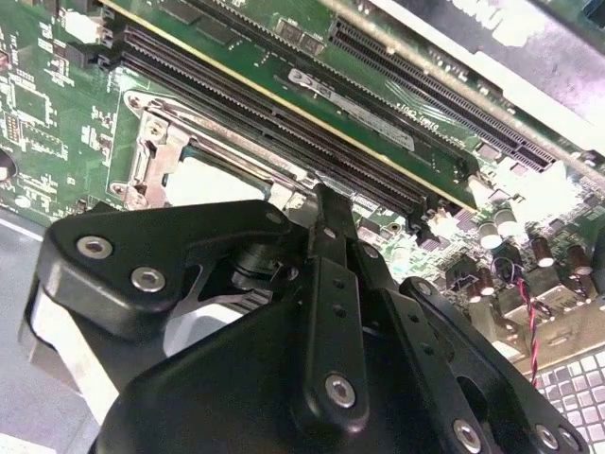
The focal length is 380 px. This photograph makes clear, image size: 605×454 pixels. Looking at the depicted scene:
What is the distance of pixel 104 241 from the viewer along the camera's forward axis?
0.075 meters

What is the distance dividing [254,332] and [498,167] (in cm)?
12.0

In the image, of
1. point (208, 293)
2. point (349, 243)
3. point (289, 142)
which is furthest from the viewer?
point (289, 142)

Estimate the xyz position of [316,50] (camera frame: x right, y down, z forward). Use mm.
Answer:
(5, -60, 130)

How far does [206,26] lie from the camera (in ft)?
0.378

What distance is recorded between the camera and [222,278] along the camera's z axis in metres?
0.111

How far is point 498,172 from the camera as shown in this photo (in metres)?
0.148

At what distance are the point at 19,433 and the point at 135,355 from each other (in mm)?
158

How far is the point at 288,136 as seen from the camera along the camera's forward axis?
0.153 meters

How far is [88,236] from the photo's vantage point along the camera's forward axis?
7.4 cm

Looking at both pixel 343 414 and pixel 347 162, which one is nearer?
pixel 343 414

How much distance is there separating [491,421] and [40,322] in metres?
0.105

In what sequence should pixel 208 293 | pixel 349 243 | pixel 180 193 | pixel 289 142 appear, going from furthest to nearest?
pixel 180 193 → pixel 289 142 → pixel 349 243 → pixel 208 293

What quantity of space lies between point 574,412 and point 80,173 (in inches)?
9.85

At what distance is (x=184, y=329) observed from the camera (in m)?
0.236

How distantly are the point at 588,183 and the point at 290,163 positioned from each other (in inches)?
4.66

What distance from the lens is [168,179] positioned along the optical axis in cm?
17.4

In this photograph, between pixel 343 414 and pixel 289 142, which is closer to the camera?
pixel 343 414

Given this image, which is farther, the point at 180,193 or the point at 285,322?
the point at 180,193

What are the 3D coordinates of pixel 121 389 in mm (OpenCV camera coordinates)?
(-31, 28, 63)

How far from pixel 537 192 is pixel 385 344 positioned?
0.105 m

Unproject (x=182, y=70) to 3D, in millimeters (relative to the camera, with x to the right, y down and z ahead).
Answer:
(-45, -58, 141)

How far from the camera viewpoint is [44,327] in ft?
0.249
